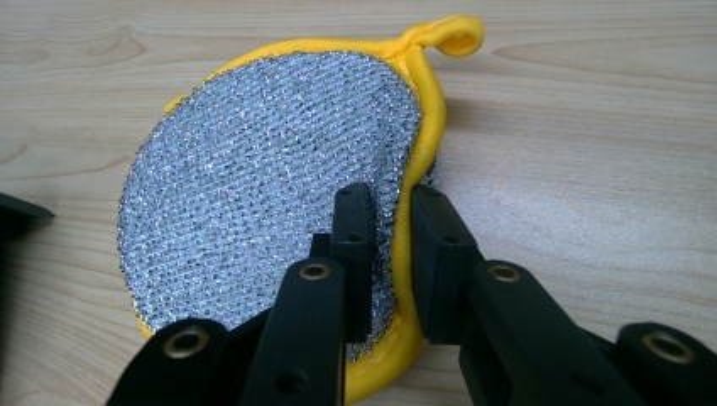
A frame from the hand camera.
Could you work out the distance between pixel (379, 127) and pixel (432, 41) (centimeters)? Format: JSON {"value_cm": 3.7}
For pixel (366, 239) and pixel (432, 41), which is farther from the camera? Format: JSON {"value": "pixel (432, 41)"}
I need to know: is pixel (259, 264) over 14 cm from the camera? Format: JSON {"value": false}
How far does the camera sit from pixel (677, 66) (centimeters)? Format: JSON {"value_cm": 12.7}
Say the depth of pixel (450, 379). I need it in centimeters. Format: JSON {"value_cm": 10.8}
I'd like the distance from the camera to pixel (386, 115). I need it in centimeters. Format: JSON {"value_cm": 9.9}
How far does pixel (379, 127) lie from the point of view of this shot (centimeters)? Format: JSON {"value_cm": 9.8}
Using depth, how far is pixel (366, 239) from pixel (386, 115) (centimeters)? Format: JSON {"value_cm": 4.0}
